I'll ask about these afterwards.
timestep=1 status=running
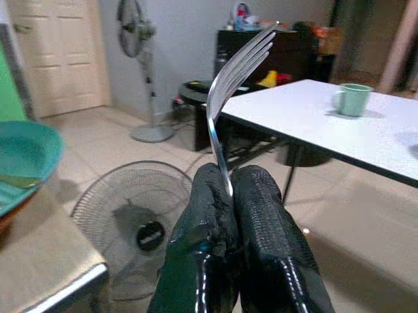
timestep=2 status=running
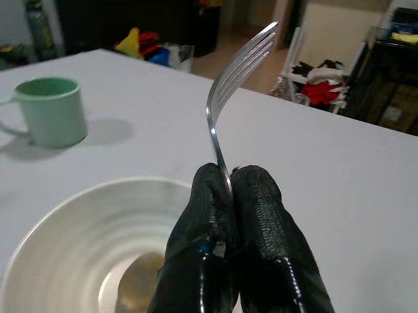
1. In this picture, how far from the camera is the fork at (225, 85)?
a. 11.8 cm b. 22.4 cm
a
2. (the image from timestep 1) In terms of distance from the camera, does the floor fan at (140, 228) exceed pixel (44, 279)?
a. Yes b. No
a
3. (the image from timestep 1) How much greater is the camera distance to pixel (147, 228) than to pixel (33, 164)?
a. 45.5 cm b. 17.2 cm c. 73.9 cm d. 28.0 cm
a
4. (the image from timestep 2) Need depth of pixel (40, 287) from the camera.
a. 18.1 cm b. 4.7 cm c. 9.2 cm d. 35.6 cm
a
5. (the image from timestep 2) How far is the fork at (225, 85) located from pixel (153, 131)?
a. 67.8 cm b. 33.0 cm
b
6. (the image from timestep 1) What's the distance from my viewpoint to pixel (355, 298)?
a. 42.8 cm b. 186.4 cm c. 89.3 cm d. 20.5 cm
c
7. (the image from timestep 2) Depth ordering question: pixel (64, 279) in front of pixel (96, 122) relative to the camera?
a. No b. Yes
b
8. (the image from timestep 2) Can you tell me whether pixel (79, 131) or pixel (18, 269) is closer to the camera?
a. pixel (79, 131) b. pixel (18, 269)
b
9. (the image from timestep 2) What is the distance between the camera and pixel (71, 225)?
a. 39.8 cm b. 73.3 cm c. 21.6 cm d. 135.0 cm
c
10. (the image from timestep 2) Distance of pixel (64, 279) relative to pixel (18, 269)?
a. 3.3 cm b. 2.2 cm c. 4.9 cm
a
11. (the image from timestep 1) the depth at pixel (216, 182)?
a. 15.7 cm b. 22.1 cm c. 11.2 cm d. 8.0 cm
d
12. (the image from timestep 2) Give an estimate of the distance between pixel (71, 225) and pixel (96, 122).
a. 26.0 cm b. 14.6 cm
a
